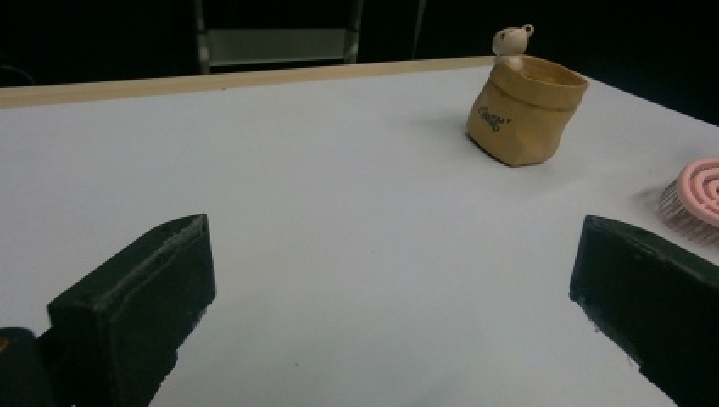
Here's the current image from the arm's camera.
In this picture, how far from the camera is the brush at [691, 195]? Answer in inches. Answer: 10.9
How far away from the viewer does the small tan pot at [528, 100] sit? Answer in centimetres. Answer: 29.5
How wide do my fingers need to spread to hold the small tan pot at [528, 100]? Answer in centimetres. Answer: 7.6
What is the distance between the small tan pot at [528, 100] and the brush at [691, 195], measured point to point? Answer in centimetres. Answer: 14.0
